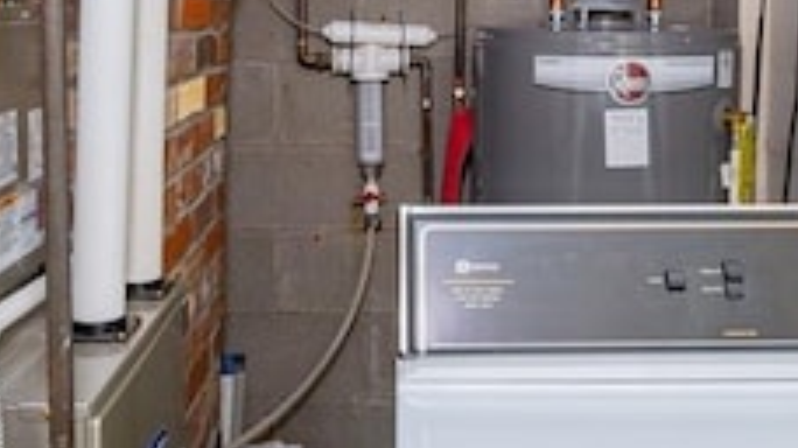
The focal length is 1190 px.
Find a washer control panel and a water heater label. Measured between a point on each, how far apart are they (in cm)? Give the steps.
Washer control panel: at (726, 278), depth ≈ 135.9 cm
Water heater label: at (624, 75), depth ≈ 190.7 cm
Offset in the image plane ≈ 21.9 cm
Depth offset = 190.7 − 135.9 = 54.8 cm
Distance = √(offset in the image plane² + depth offset²) = √(21.9² + 54.8²) = 59.0 cm
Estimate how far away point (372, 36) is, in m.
2.421
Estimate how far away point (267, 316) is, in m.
2.497
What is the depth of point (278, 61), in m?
2.488
